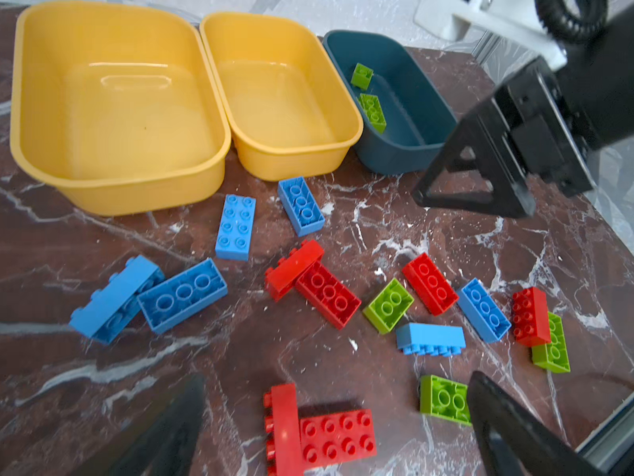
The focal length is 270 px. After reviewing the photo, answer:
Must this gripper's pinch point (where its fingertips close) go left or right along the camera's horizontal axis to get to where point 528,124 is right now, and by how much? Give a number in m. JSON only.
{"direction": "right", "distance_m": 0.100}

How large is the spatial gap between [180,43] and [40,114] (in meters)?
0.18

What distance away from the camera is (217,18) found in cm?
36.7

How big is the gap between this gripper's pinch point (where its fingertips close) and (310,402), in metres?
0.18

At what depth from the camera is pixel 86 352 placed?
22.9 cm

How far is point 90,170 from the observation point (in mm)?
295

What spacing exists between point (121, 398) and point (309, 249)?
189 mm

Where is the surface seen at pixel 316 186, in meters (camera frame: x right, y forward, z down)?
(0.000, 0.359, -0.064)

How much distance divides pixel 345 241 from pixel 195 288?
17.0 centimetres

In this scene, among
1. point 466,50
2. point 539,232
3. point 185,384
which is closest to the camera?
point 185,384

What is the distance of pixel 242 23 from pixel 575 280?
62.1 centimetres

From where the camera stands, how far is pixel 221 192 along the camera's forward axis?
323 millimetres

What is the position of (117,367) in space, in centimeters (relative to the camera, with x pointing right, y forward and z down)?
(-16.0, 22.9, 9.8)

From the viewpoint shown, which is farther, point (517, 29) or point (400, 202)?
point (400, 202)

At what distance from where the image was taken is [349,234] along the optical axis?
1.106 feet

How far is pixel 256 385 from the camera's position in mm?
243

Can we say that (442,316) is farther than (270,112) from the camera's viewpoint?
No

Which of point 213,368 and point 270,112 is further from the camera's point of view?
point 270,112

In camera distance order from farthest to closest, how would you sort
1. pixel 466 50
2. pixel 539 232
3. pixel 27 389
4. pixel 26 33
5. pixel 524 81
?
pixel 466 50 → pixel 539 232 → pixel 26 33 → pixel 27 389 → pixel 524 81

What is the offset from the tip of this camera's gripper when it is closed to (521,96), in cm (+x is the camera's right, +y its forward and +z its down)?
(9.6, 3.1, -11.6)

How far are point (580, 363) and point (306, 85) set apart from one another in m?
0.54

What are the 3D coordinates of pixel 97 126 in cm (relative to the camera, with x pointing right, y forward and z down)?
(-24.8, 32.1, -11.8)

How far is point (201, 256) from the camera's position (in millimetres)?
284

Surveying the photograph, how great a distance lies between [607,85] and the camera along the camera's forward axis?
118 mm

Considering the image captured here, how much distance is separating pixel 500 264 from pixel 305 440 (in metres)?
0.34

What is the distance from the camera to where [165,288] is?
24.6cm

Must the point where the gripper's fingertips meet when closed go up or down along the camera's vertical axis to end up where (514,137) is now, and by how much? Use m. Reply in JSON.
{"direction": "up", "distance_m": 0.100}
